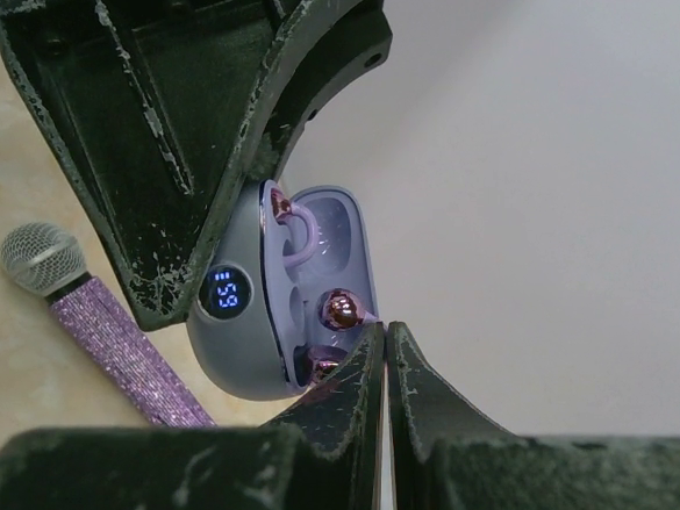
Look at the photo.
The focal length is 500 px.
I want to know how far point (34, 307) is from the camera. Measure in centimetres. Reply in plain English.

The depth at point (34, 307) is 41 cm.

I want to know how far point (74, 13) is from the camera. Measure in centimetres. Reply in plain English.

The depth at point (74, 13) is 12 cm.

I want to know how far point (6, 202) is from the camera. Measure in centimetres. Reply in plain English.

The depth at point (6, 202) is 43 cm.

